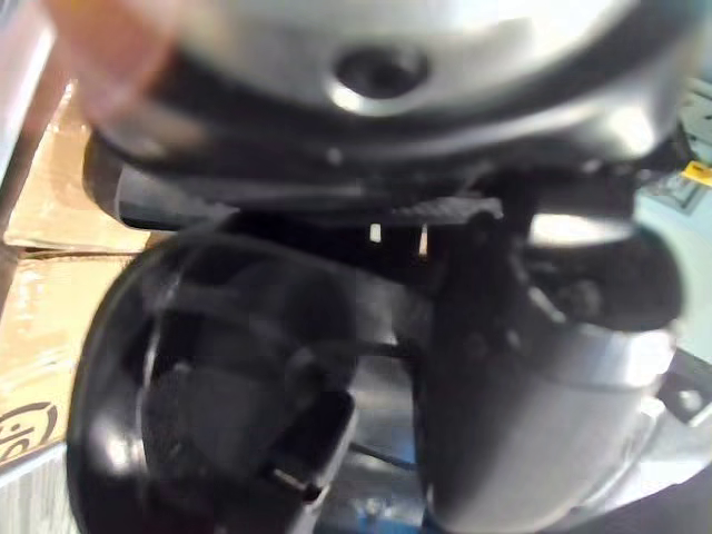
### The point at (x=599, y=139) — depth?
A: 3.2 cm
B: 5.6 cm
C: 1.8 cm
B

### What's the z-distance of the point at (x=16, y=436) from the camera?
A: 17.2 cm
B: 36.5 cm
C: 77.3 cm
B

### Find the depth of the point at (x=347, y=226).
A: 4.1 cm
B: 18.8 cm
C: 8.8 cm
C

